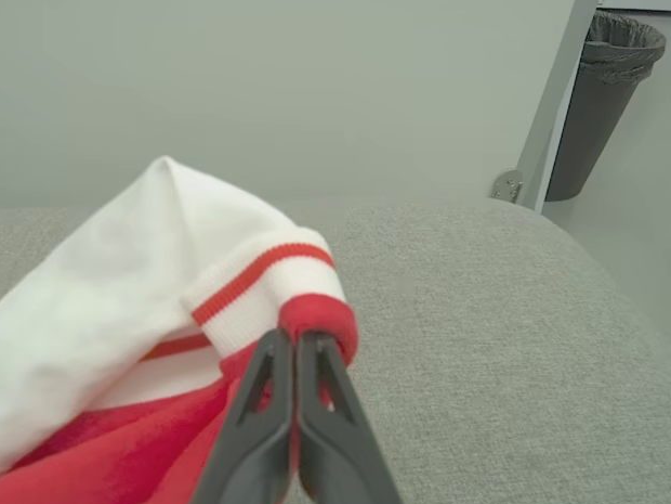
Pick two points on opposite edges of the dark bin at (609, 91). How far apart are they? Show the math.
Real size ≈ 35.0 cm
Edge pixels: (575, 195), (633, 19)
Size in pixels = √((633 - 575)² + (195 - 19)²) = 185 px
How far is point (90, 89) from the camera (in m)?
0.568
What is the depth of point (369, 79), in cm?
58.3
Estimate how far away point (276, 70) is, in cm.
56.8
